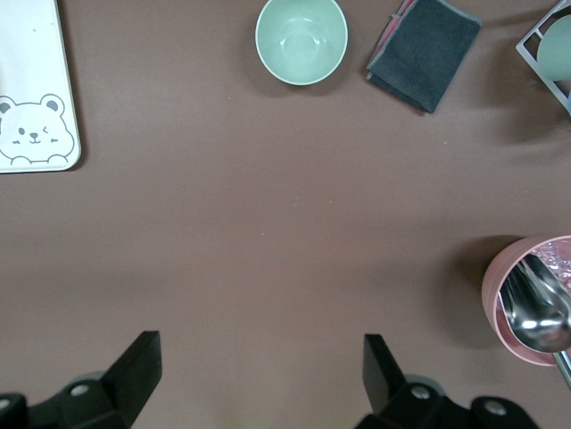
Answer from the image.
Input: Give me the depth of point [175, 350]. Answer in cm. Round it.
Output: 59
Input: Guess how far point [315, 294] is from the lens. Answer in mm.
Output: 570
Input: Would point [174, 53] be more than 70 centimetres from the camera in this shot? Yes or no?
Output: No.
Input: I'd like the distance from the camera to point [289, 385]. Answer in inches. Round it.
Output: 24
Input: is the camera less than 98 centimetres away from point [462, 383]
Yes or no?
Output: Yes.
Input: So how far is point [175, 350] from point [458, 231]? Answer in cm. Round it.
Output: 51
